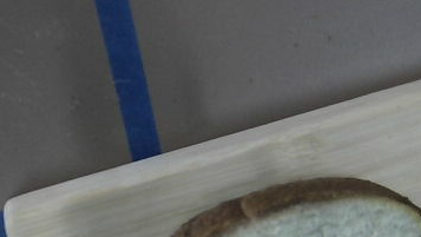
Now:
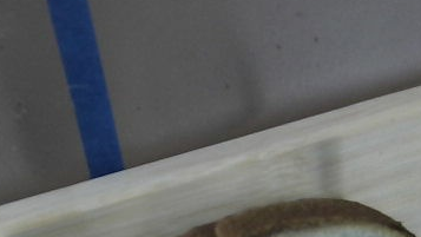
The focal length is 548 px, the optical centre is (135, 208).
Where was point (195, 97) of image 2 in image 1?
[222, 90]
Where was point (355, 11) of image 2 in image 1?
[364, 12]
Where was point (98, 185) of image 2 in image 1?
[139, 166]
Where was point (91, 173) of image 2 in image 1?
[133, 157]
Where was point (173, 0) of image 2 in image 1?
[203, 6]
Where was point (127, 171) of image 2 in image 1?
[164, 154]
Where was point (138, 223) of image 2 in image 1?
[174, 198]
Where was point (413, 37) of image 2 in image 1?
[418, 34]
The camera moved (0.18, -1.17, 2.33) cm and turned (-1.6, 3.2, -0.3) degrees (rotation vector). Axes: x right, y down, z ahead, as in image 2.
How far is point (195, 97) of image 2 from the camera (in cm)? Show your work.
Match in image 1: (222, 90)
Lens distortion: small
Corrected for the turn = (222, 90) rotated by (1.6, -3.2, 0.3) degrees = (192, 75)
Shift in y = 75 - 97 = -22 px
Pixels from centre = 75 - 208 = -133 px
Depth = (focal length * move down - pixels from centre * move ahead) / shift = (548 * (-1.17) - (-133) * 2.33) / (-22) = (-641.16 - (-309.89)) / (-22) = -331.27 / (-22) = 15.1 cm
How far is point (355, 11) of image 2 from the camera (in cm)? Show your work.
Match in image 1: (364, 12)
Lens distortion: small
Corrected for the turn = (364, 12) rotated by (1.6, -3.2, 0.3) degrees = (332, 0)
Shift in x = 332 - 355 = -23 px
Pixels from centre = 332 - 135 = 197 px
Depth = (focal length * move right - pixels from centre * move ahead) / shift = (548 * 0.18 - 197 * 2.33) / (-23) = (98.64 - 459.01) / (-23) = -360.37 / (-23) = 15.7 cm
